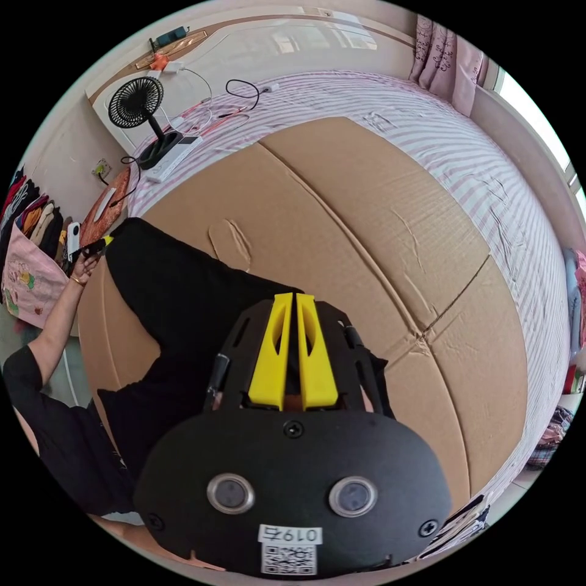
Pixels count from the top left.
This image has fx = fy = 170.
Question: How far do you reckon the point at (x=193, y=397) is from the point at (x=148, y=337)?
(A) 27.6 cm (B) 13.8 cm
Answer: B

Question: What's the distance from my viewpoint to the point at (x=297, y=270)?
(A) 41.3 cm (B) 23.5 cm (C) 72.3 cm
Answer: B

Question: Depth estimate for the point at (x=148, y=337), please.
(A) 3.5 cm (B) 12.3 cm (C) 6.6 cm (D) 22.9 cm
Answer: D

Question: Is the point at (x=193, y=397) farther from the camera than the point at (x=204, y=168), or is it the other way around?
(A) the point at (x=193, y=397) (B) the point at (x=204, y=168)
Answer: B

